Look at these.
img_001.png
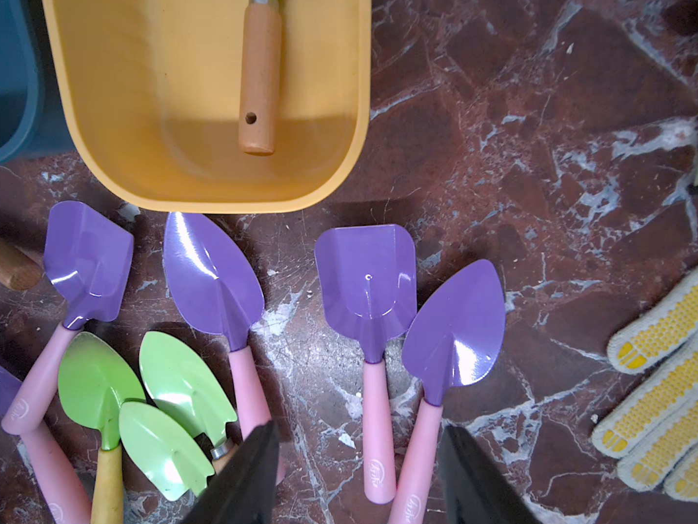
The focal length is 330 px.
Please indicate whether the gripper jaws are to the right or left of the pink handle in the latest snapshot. Right
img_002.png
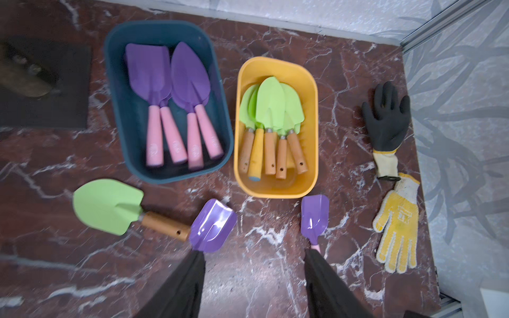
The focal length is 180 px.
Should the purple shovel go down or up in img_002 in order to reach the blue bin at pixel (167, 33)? Up
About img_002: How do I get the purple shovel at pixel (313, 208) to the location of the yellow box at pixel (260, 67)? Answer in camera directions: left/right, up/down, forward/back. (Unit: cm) Left 11.8 centimetres, up 27.1 centimetres, back 3.5 centimetres
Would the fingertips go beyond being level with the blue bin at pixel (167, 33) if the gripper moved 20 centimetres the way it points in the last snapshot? No
